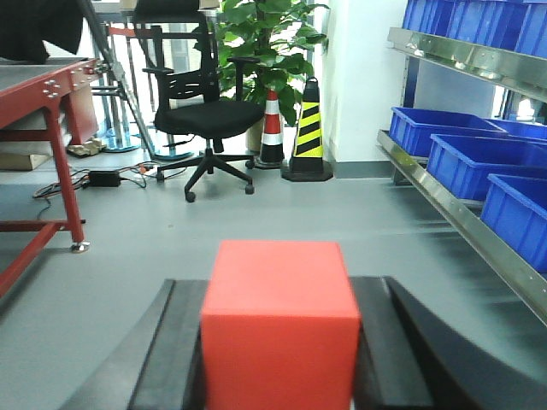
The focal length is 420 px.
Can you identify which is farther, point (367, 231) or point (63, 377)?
point (367, 231)

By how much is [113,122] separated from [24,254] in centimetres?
182.1

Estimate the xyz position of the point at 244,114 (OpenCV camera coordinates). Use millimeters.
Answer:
(-173, -438, 2455)

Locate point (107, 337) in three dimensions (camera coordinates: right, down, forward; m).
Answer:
(-0.577, 0.514, 1.471)

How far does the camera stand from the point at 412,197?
2450 mm

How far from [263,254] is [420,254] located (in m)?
1.942

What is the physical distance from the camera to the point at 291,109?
2.984 metres

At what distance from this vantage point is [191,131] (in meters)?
2.332

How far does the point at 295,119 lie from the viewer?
119.43 inches

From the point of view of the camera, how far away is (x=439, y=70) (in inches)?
95.35

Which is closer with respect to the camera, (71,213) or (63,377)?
(63,377)

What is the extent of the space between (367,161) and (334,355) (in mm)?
2681

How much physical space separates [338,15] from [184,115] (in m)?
1.127

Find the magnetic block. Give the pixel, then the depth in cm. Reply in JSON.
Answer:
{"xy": [280, 319], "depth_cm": 8.5}

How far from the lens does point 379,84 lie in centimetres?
251.3

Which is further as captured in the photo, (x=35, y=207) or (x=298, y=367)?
(x=35, y=207)

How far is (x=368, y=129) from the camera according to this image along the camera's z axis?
2.629 m

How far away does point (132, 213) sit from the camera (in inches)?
92.51
